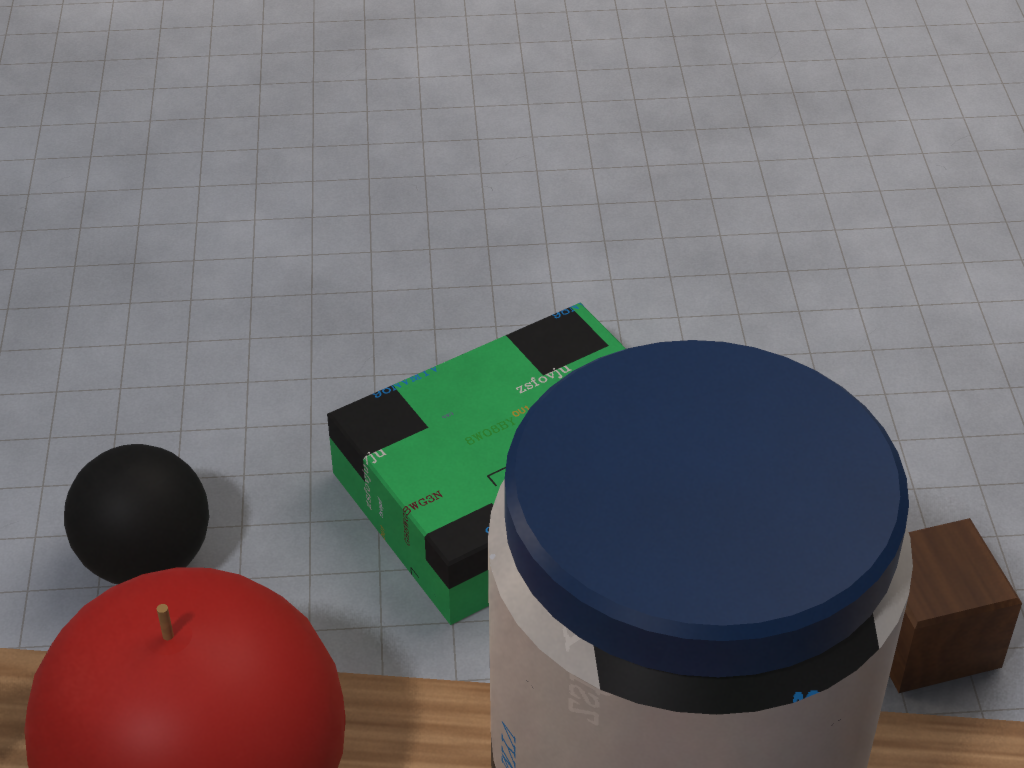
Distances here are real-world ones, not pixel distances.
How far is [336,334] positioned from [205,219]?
0.076 m

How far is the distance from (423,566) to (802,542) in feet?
0.604

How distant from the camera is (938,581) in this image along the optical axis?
48.4 centimetres

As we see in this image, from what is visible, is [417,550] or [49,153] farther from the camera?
[49,153]

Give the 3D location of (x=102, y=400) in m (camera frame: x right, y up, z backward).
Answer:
(-0.128, -0.005, -0.574)

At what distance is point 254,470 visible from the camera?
0.553 metres

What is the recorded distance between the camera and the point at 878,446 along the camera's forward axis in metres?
0.364

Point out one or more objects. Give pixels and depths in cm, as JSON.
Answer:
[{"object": "cube", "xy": [953, 609], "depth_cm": 47.7}]

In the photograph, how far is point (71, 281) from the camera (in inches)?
24.15

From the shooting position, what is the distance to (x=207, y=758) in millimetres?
409

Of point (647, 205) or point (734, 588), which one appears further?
point (647, 205)

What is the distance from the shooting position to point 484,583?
0.507m

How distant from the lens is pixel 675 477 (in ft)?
1.174

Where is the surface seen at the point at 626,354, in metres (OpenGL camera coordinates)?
(0.024, 0.006, -0.382)

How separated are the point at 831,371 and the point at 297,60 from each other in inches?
9.84

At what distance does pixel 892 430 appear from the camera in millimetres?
565

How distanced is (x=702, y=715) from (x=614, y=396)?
2.69 inches

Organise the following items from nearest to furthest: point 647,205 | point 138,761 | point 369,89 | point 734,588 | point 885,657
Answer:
point 734,588, point 885,657, point 138,761, point 647,205, point 369,89
